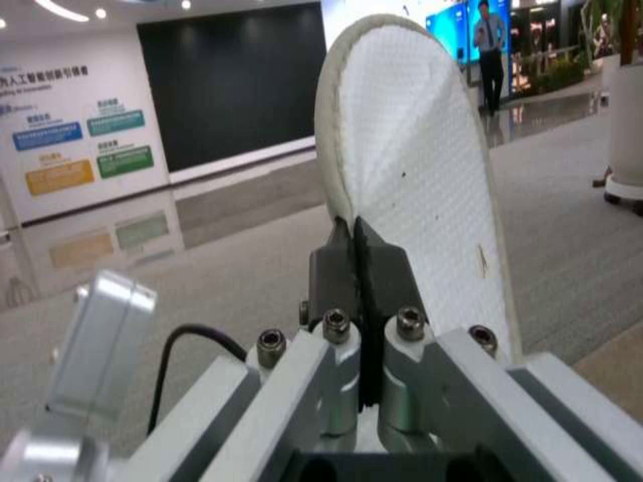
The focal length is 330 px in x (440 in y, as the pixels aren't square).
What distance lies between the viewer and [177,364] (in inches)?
44.55

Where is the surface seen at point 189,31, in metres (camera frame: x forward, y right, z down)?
(4.466, -1.864, -2.190)

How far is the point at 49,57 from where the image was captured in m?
4.118

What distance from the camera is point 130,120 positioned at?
4.409 m

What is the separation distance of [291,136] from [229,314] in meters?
3.786

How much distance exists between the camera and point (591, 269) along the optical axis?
112.7 centimetres

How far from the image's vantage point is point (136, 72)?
4.390 meters

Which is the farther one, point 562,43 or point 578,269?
point 562,43

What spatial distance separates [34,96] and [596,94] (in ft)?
25.648

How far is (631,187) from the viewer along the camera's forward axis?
1.398 m

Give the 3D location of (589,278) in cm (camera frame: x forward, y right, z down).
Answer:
(107.8, 91.2, 10.0)

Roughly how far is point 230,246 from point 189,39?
10.982ft

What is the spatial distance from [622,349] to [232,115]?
185.18 inches

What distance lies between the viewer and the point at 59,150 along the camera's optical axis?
4.188 metres

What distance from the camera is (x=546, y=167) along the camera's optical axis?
2.336 m

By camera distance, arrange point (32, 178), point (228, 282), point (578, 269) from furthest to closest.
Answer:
point (32, 178), point (228, 282), point (578, 269)

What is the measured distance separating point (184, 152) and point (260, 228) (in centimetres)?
292.0

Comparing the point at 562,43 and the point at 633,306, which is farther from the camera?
the point at 562,43

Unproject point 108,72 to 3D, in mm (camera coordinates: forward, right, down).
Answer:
(4300, -2888, -1699)

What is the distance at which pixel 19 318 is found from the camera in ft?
5.845

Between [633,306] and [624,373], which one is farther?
[633,306]

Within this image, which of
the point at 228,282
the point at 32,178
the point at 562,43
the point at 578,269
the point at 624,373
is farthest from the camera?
the point at 562,43

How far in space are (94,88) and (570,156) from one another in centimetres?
538.7
